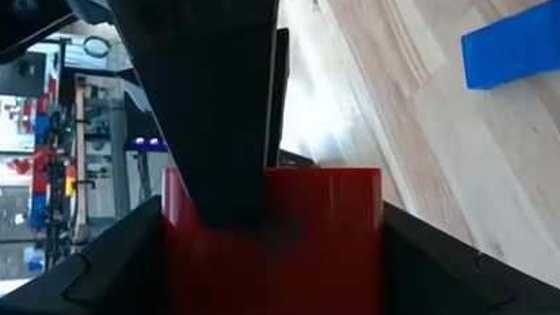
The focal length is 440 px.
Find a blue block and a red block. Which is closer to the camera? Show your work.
Blue block: pixel (526, 41), depth ≈ 23.2 cm
Red block: pixel (271, 261), depth ≈ 8.1 cm
Compare the depths: 8.1 < 23.2
Answer: red block
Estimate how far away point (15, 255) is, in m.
3.68
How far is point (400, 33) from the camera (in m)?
0.34
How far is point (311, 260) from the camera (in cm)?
8.1
